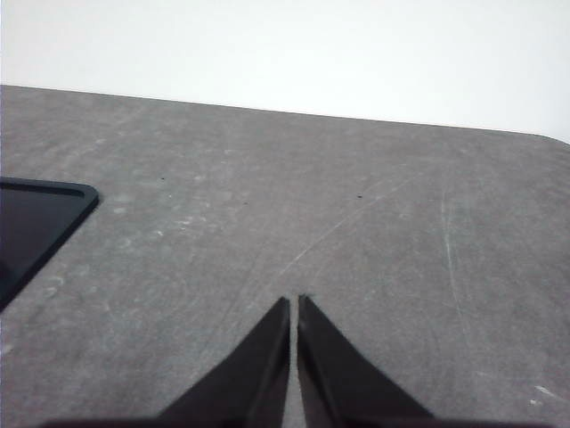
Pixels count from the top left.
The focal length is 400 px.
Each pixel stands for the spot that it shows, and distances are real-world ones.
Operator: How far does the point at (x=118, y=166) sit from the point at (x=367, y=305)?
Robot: They're about 0.334 m apart.
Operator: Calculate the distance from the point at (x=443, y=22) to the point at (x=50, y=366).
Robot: The distance is about 0.660 m.
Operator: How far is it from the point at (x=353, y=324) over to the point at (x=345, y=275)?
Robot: About 0.054 m, straight-line.
